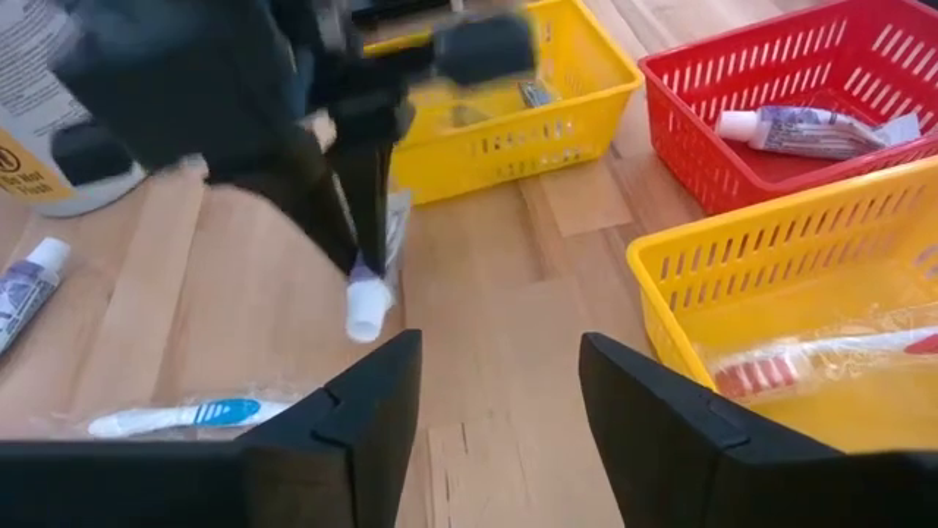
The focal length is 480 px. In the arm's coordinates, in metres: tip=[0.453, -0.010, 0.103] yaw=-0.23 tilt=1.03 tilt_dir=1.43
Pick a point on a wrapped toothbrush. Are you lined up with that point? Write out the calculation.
Wrapped toothbrush: at (821, 365)
Where the gripper would land, going straight down: (533, 478)
Offset right in the picture ≈ 0.114 m
Offset up in the picture ≈ 0.029 m
Picture right, in the arm's axes = (cos(yaw), sin(yaw)) = (cos(-0.23), sin(-0.23)) = (0.974, -0.228)
Picture up, in the arm's axes = (-sin(yaw), cos(yaw)) = (0.228, 0.974)
Move = offset right × picture right + offset up × picture up = 0.114 × (0.974, -0.228) + 0.029 × (0.228, 0.974) = (0.118, 0.002) m
Goal = tip + move = (0.453, -0.010) + (0.118, 0.002) = (0.571, -0.008) m
Distance to move = √(0.118² + 0.002²) = 0.118 m
Lined up (within 0.02 m)? 0.118 ≥ 0.02, so no
